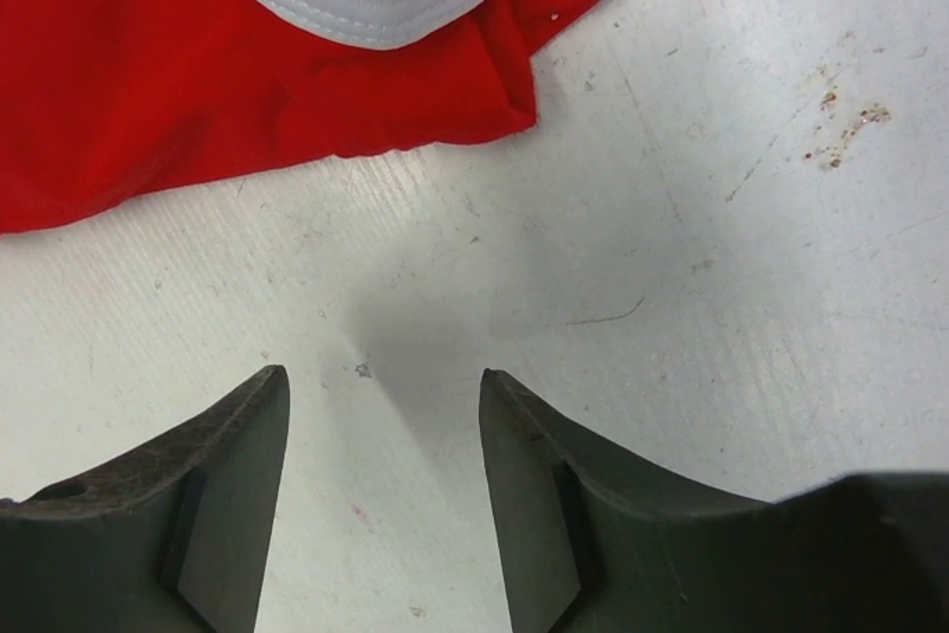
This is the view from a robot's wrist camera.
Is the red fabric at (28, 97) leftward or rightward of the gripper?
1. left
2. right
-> 1
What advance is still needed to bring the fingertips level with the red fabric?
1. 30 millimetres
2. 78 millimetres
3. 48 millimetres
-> 3
